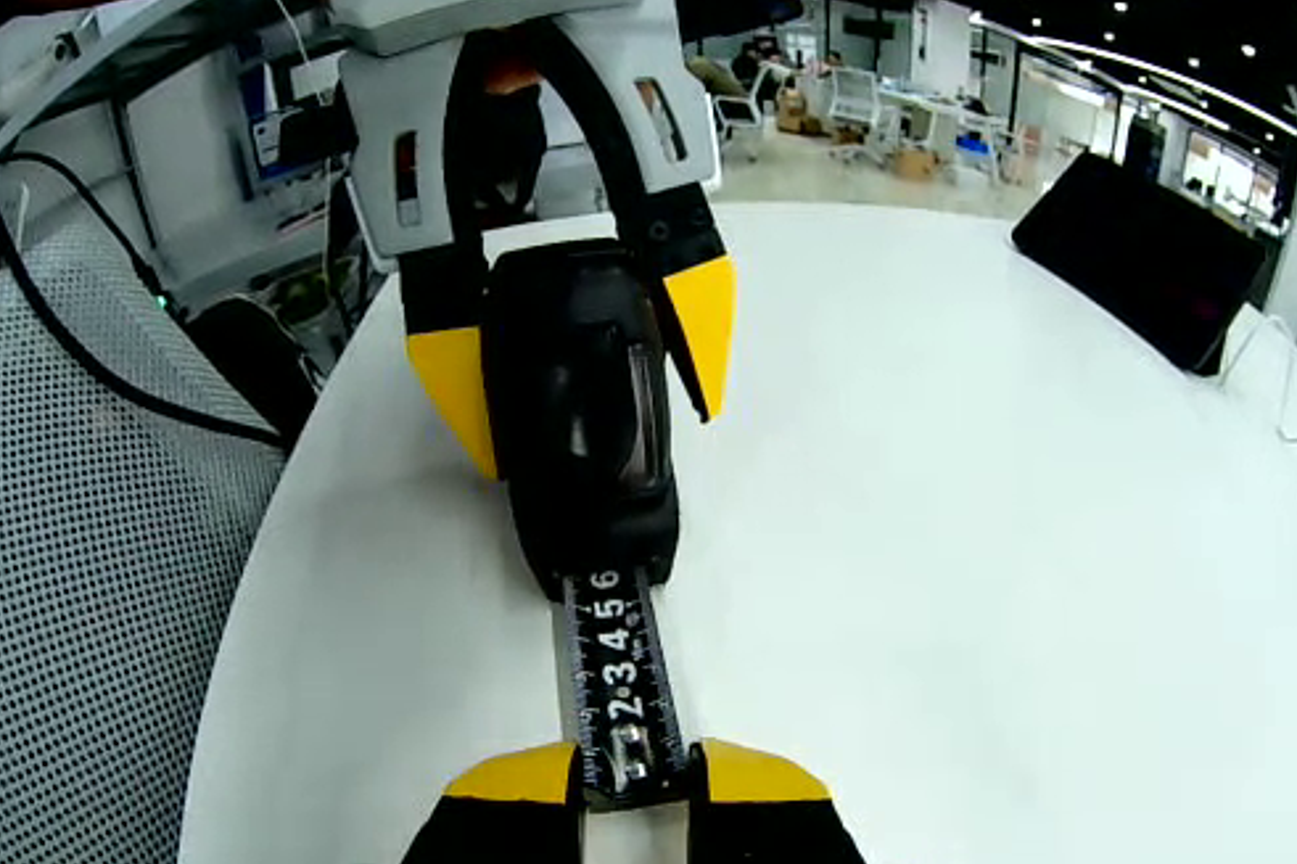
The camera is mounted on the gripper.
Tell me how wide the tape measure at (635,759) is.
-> 0.022 m.
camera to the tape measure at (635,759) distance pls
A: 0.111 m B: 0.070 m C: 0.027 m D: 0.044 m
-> A
